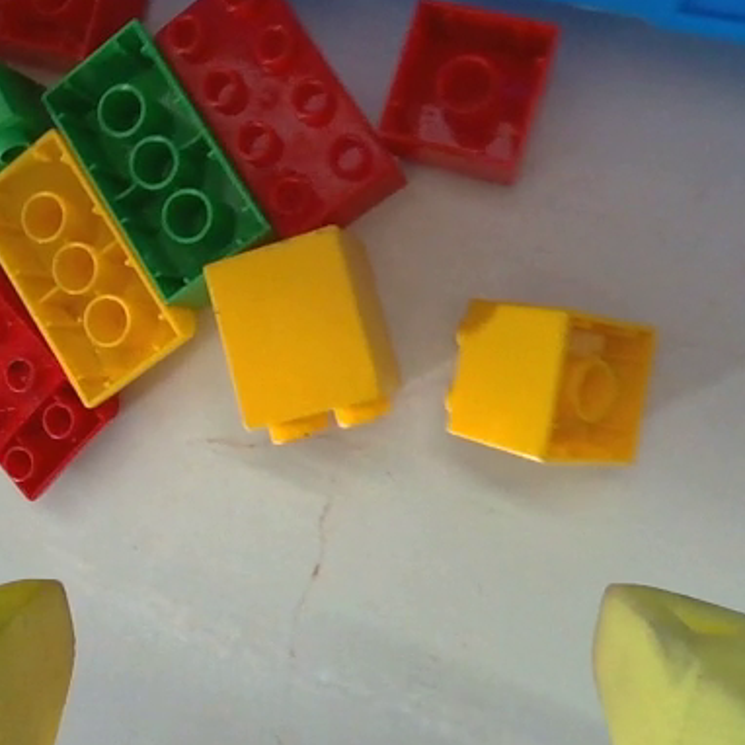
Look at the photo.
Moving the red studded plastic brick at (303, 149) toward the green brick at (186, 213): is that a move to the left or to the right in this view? left
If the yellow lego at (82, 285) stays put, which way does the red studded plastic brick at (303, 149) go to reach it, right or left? left
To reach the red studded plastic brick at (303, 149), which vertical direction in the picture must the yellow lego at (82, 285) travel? up
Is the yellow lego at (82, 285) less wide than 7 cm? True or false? true
